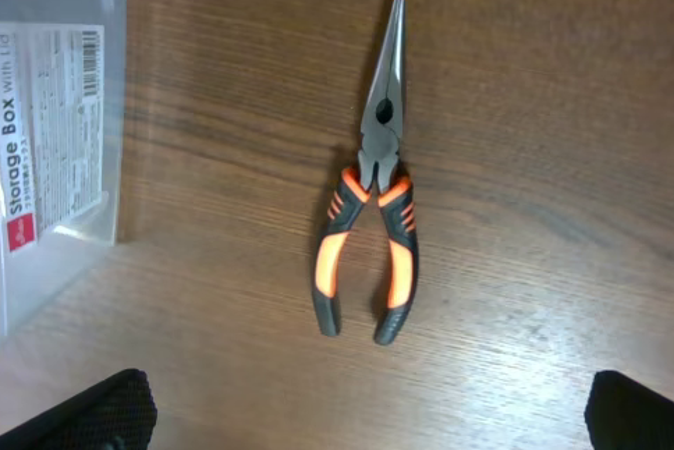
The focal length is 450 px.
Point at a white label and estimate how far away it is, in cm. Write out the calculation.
Position in the image: (45, 55)
Endpoints: (46, 24), (46, 229)
Span in pixels = 229 - 24 = 205 px
Actual span ≈ 7.7 cm
Depth = focal length × actual span / span in pixels = 450 × 7.7 / 205 = 16.9 cm
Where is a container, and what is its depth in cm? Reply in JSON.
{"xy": [24, 34], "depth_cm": 15.0}
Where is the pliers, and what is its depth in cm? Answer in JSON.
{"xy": [379, 169], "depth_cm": 20.8}
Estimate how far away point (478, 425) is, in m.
0.275
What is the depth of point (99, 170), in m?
0.213
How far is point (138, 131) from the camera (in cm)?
23.0
